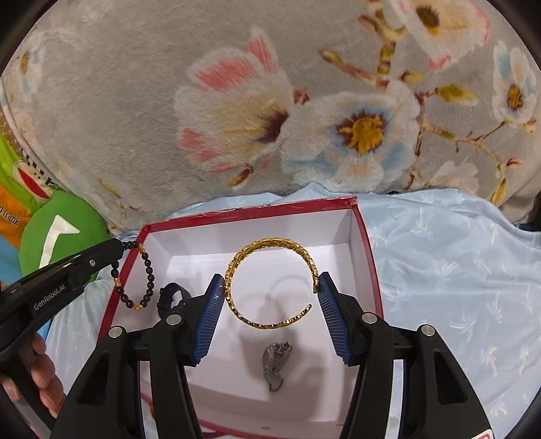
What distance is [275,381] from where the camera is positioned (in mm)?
191

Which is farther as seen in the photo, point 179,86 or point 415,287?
point 415,287

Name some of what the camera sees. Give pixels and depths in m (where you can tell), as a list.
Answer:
- black bead bracelet (149,270)
- open gold bangle (270,280)
- red box (256,210): 0.258 m

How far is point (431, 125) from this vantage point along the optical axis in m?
0.21

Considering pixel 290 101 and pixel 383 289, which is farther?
pixel 383 289

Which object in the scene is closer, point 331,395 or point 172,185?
point 331,395

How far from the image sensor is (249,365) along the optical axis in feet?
0.70

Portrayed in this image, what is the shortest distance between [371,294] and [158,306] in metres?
0.29

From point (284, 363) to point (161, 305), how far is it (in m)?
0.20

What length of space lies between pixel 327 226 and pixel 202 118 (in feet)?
0.71

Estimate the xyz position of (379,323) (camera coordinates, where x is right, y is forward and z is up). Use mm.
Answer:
(41, 66, -36)

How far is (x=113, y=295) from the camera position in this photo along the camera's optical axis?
225 millimetres

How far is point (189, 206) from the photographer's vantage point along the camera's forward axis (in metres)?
0.39

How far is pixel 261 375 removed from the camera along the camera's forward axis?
20.3 centimetres

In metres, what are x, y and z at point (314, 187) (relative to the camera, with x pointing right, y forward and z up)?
(0.069, 0.331, 0.064)

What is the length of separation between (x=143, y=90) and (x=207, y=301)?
274mm

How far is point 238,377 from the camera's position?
206 millimetres

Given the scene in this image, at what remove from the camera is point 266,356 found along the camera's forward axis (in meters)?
0.21
